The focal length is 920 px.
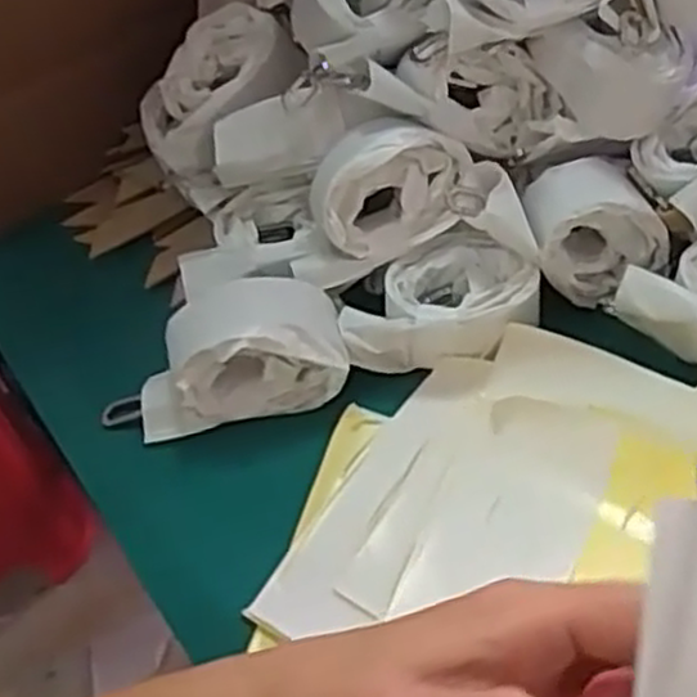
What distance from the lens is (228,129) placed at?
55.2cm

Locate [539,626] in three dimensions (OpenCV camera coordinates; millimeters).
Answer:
(49, 69, 244)

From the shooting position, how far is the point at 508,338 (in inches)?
20.34

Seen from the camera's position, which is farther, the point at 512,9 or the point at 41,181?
the point at 41,181

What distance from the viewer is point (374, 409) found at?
0.52 m

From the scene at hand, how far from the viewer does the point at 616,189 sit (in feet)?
1.64

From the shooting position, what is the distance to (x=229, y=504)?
1.704ft

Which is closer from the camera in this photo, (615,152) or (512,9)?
(512,9)

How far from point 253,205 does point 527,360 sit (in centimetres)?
20.8

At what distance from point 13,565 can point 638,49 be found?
1023mm

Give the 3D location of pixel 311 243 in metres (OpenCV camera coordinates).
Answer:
(-0.022, -0.066, 0.570)

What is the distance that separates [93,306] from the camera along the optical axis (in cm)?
62.8

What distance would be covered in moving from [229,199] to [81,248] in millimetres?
130

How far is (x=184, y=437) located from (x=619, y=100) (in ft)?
1.01

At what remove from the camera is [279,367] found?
1.705 ft

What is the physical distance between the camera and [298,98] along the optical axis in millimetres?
533

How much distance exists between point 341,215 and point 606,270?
0.531 ft

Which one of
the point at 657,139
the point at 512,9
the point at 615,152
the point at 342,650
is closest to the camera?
the point at 342,650

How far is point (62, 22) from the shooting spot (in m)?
0.60

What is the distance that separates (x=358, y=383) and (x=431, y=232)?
0.315ft

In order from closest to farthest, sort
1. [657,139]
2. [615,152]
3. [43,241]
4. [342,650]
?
[342,650], [657,139], [615,152], [43,241]

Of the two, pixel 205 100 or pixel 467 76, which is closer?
pixel 467 76

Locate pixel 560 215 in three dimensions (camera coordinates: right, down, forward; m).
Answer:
(0.117, -0.074, 0.497)
